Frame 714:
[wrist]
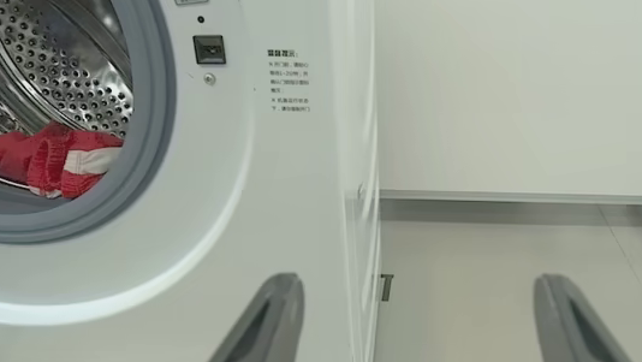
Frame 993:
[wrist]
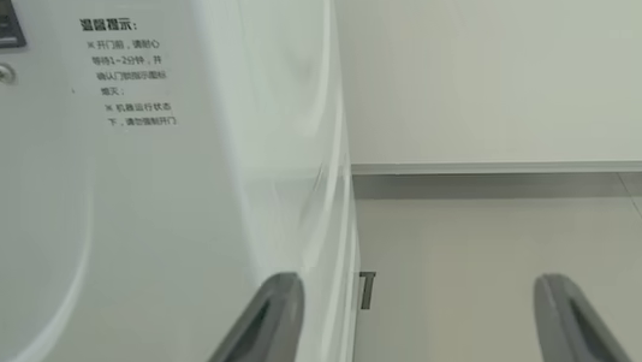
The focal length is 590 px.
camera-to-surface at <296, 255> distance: 0.392 metres.
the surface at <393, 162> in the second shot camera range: 0.953 metres.
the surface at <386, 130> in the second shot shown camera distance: 0.927 metres.
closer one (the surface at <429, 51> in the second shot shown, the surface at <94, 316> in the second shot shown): The surface at <94, 316> in the second shot shown.
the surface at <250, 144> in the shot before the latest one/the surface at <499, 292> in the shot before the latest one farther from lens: The surface at <499, 292> in the shot before the latest one.
